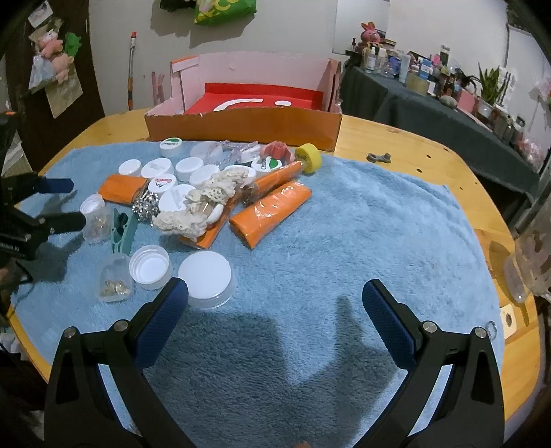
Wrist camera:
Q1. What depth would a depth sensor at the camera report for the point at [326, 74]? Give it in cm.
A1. Estimated at 33.9 centimetres.

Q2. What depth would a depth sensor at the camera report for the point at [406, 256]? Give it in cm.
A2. Estimated at 15.6 centimetres.

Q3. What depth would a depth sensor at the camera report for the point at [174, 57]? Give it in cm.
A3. Estimated at 80.5 centimetres.

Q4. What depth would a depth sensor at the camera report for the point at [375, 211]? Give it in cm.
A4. Estimated at 19.0 centimetres.

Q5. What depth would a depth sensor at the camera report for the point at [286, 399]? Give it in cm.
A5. Estimated at 8.5 centimetres.

